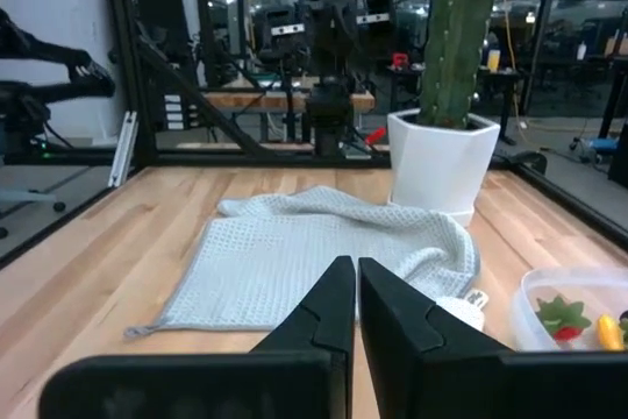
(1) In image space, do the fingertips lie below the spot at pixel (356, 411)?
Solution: no
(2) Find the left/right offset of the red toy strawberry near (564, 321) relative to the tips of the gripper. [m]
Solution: 0.187 right
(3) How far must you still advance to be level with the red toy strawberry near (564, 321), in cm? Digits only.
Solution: 16.4
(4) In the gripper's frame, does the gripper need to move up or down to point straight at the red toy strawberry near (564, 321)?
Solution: down
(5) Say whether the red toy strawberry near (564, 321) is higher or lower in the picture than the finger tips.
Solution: lower
